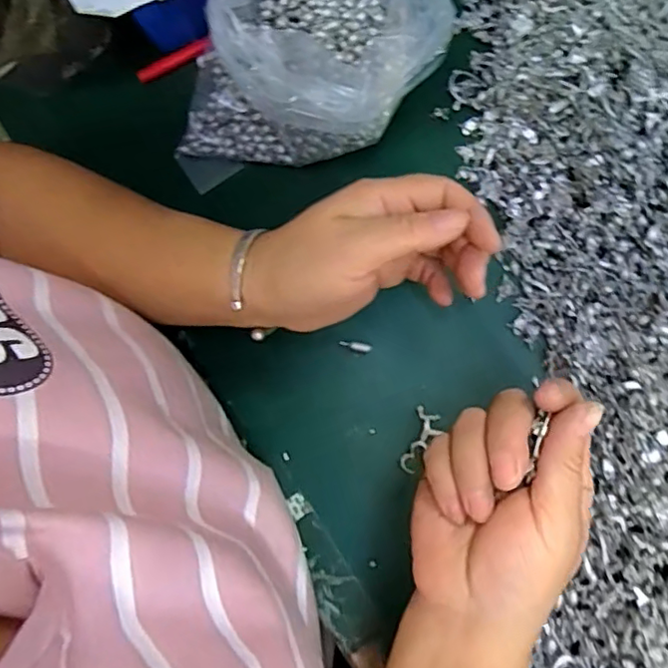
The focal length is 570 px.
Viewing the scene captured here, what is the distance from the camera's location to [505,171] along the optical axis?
1.178 ft

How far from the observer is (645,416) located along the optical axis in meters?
0.297

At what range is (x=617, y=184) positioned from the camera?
1.029 ft

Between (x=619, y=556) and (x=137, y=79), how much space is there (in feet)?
1.471

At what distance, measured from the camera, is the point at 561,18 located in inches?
13.38

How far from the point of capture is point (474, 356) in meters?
0.359

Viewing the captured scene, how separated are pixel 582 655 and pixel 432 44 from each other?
0.351m

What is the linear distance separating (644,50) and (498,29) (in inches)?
4.92

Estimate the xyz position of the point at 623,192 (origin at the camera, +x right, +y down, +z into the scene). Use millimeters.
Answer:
(176, -85, 312)

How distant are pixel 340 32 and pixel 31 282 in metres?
0.231

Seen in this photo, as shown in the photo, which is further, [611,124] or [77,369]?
[611,124]

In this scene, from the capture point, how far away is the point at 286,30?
13.96 inches

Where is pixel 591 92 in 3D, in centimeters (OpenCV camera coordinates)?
(15.4, -14.4, 30.3)

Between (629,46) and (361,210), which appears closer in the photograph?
(361,210)

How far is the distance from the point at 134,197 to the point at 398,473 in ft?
0.713

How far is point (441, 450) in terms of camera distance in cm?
27.4

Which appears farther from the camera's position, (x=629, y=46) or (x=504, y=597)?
(x=629, y=46)

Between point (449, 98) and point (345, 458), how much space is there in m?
0.256

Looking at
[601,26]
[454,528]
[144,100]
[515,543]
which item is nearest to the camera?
[515,543]

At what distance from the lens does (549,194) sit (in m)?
0.339

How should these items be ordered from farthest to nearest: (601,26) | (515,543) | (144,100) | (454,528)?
(144,100)
(601,26)
(454,528)
(515,543)

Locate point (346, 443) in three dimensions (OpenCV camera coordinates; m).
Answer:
(0.012, 0.063, 0.367)

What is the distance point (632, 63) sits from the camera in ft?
0.954
